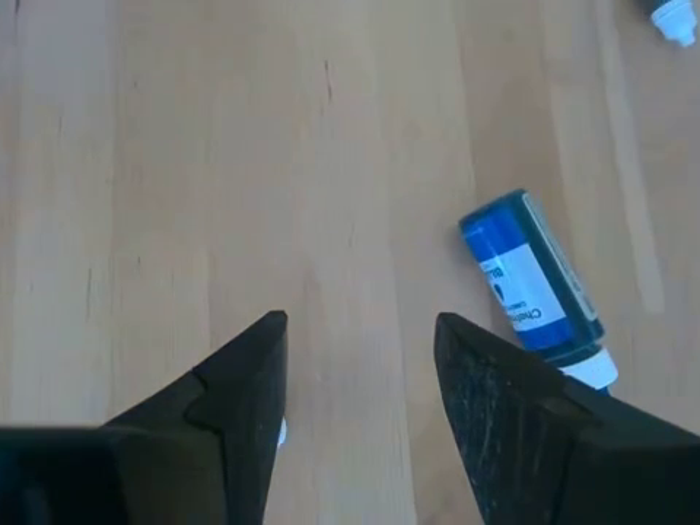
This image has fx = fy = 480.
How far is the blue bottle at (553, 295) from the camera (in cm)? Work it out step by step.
Actual size ≈ 3.5 cm
Edges: (509, 320), (579, 281)
Size in pixels = sqrt((579 - 509)^2 + (320 - 281)^2) = 80 px
Distance from the camera = focal length * actual size / size in pixels = 480 * 3.5 / 80 = 21.0 cm
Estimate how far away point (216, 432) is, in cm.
6.3
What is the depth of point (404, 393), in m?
0.231
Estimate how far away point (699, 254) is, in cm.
24.9
